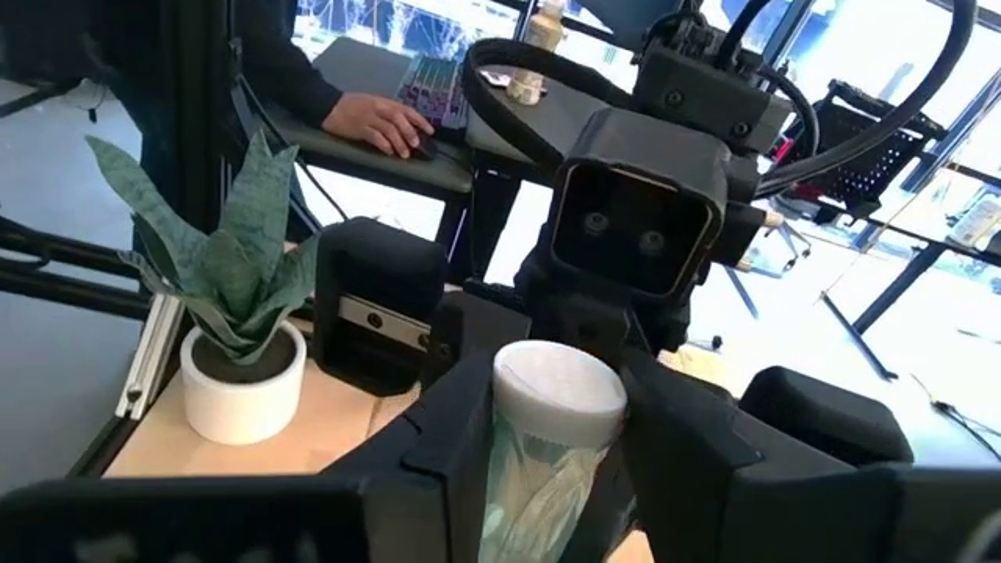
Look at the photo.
Would the bottle at pixel (543,22) need a longer hook than the white cap at pixel (557,388) to pull it in to the camera? yes
Using a heat-style depth colormap where near is light and far is dark, would the bottle at pixel (543,22) or the white cap at pixel (557,388) be the lighter patch? Answer the bottle at pixel (543,22) or the white cap at pixel (557,388). the white cap
